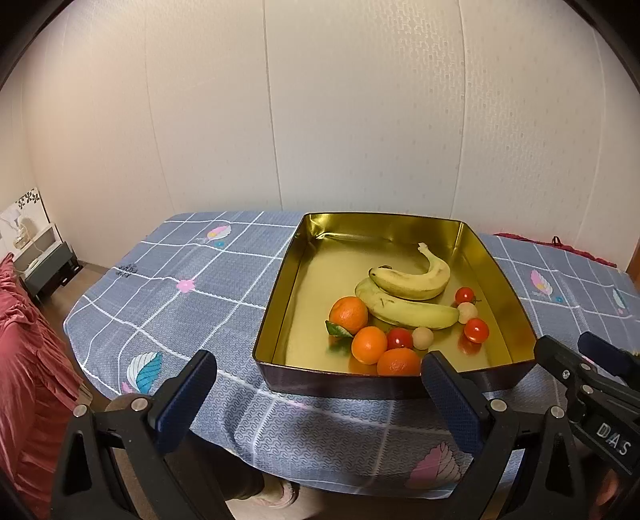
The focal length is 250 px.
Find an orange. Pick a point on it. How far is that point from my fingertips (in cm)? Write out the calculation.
Where the fingertips would meet: pixel (317, 342), depth ≈ 13.1 cm
Orange: pixel (367, 345), depth ≈ 21.9 cm
Forward = object depth - fingertip depth = 21.9 - 13.1 = 8.8 cm
Right of the fingertips ≈ 4.7 cm
Down from the fingertips ≈ 2.7 cm
Total distance = √(forward² + right² + down²) = √(8.8² + 4.7² + 2.7²) = 10.3 cm
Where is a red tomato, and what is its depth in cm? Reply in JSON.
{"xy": [476, 331], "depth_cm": 22.6}
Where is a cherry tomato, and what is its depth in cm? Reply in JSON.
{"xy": [465, 293], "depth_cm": 27.1}
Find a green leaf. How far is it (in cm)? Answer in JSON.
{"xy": [334, 329], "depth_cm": 24.2}
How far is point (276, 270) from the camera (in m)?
0.368
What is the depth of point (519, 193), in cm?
37.9
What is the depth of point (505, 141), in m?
0.327
